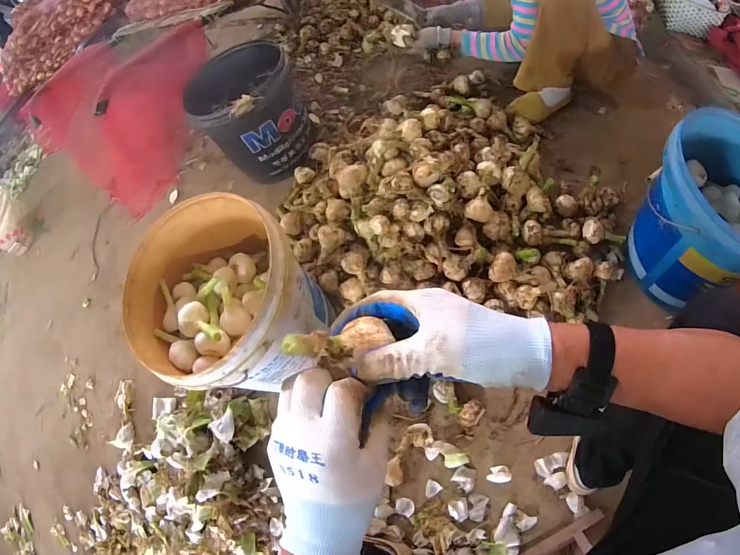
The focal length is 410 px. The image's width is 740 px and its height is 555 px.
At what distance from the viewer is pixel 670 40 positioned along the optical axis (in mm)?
1079

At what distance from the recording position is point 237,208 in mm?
745

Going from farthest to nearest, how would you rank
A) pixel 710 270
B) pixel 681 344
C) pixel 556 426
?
pixel 710 270
pixel 556 426
pixel 681 344

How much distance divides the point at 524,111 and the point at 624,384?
94.4 centimetres

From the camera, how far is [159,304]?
2.350ft

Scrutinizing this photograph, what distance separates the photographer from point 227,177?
1.218 m

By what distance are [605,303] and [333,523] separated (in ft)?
2.614

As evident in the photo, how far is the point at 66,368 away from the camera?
1140 millimetres

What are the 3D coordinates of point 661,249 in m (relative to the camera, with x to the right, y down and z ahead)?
(0.581, -0.066, 0.660)

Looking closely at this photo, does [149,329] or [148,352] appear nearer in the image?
[148,352]

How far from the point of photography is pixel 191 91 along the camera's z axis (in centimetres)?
92.1

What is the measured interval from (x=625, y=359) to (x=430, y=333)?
0.149 meters

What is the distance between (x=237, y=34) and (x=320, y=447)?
2.092 metres

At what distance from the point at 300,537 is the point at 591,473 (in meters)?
0.541

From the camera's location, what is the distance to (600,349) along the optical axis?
258 mm

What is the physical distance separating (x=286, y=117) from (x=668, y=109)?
4.181ft

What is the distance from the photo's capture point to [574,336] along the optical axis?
0.866ft

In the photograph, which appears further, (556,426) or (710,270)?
(710,270)

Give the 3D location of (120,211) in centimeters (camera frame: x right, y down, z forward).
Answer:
(-94.5, -25.8, 130.5)

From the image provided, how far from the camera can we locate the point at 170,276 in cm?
72.3

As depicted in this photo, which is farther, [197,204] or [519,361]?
[197,204]

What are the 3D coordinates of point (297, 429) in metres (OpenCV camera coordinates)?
(-0.052, 0.104, 0.263)

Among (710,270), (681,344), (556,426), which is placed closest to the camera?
(681,344)
